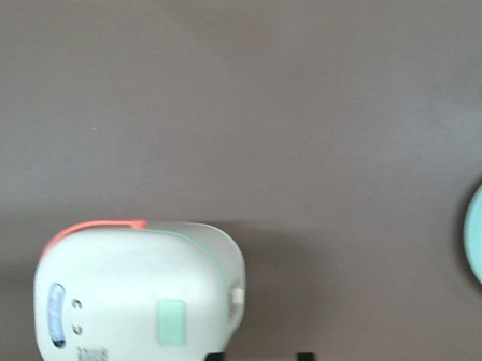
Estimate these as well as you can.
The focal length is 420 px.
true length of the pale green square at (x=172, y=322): 4.4 centimetres
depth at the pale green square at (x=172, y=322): 38.2 centimetres
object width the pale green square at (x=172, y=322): 2.7 centimetres
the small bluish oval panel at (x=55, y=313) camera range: 39.3 centimetres
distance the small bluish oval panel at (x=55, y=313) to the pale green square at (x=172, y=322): 11.6 centimetres
